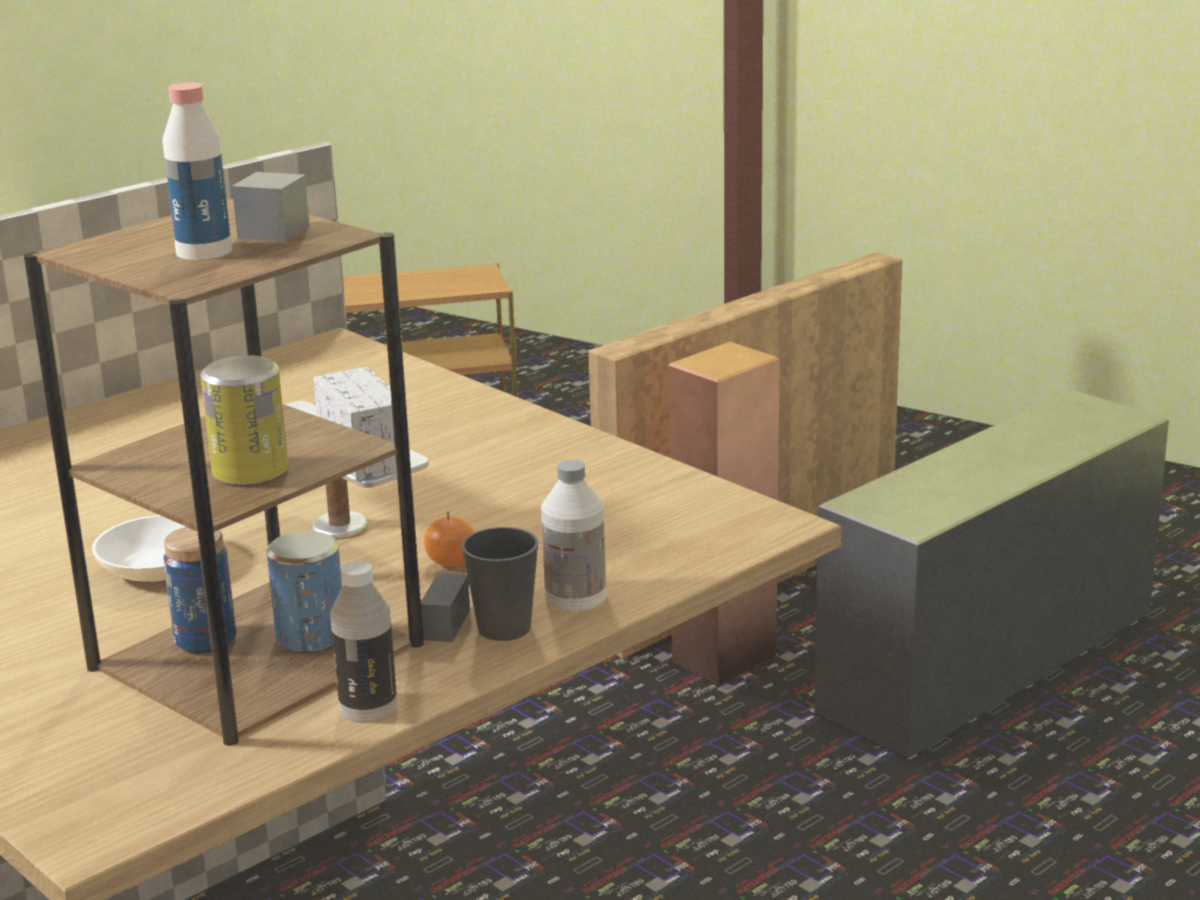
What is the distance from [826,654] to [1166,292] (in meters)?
1.480

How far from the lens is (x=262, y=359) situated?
6.052ft

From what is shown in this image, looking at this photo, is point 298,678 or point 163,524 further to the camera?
point 163,524

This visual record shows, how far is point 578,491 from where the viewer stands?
203.2cm

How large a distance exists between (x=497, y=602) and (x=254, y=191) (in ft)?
1.620

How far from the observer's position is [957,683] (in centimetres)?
339.6

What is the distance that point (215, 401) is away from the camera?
1806 mm

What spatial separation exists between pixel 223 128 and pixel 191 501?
427.1 centimetres

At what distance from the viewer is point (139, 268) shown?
1755mm

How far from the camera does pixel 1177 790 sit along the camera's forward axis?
3.247 meters

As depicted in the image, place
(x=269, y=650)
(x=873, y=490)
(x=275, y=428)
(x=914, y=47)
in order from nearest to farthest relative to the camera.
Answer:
1. (x=275, y=428)
2. (x=269, y=650)
3. (x=873, y=490)
4. (x=914, y=47)

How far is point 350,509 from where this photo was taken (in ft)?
7.627

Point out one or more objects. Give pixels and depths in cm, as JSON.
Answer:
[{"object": "jar", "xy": [192, 590], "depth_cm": 195.6}, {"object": "bottle", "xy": [573, 541], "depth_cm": 203.5}]

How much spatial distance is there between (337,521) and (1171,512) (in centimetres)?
254.4

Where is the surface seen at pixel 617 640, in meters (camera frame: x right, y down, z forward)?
(0.019, 0.203, 2.031)

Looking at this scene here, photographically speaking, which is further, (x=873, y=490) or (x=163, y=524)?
(x=873, y=490)

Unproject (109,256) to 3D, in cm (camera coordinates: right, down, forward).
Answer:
(-46.1, -18.2, 179.2)

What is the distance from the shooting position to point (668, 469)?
7.903 ft
